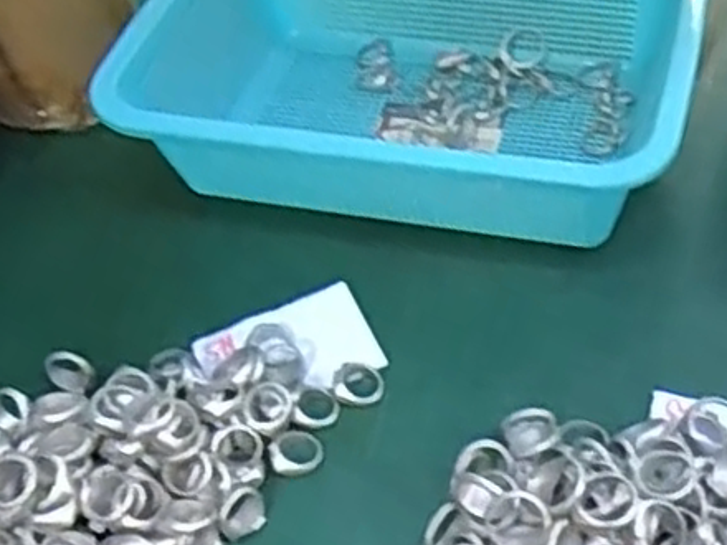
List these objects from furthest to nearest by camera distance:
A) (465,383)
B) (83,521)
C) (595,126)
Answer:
1. (595,126)
2. (465,383)
3. (83,521)

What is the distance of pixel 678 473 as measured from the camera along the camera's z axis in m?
0.367

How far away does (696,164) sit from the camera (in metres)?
0.497

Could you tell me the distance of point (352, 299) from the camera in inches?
18.38

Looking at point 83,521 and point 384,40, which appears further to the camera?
point 384,40

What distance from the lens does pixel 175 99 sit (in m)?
0.530

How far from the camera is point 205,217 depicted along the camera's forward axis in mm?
515

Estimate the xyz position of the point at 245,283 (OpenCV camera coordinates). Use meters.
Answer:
(-0.055, 0.006, 0.488)

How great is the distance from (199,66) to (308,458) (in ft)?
0.772

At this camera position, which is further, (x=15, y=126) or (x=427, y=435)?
(x=15, y=126)

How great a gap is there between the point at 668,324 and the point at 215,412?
0.653ft

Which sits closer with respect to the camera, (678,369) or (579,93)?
(678,369)

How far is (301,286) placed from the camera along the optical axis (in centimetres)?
47.7

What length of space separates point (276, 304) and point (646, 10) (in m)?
0.246

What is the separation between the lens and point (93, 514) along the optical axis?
383 millimetres

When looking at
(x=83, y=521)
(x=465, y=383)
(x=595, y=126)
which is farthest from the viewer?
(x=595, y=126)

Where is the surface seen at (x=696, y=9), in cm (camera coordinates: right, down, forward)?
(15.7, -12.4, 46.2)

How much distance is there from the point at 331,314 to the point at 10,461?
0.491 ft

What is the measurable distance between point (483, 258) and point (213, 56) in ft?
0.627

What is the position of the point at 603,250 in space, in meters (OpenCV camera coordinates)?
(0.113, -0.010, 0.462)

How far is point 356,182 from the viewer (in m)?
0.467

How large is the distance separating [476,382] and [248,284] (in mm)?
126

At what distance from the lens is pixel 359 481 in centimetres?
40.6
